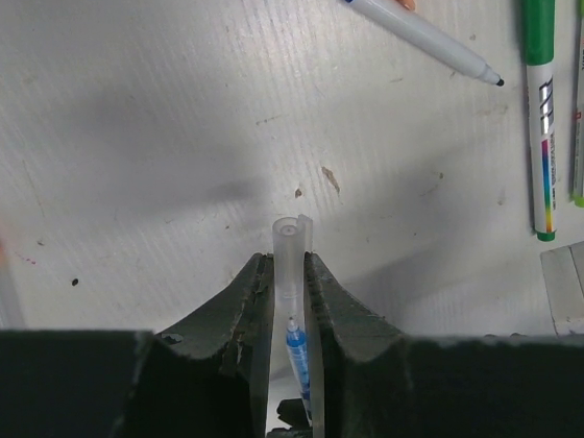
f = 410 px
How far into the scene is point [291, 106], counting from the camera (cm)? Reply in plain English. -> From the lens, point [291, 106] is about 16.8 cm away.
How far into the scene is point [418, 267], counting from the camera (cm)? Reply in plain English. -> From the lens, point [418, 267] is about 22.2 cm away.
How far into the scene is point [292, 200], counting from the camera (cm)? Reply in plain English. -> From the lens, point [292, 200] is about 18.6 cm away.
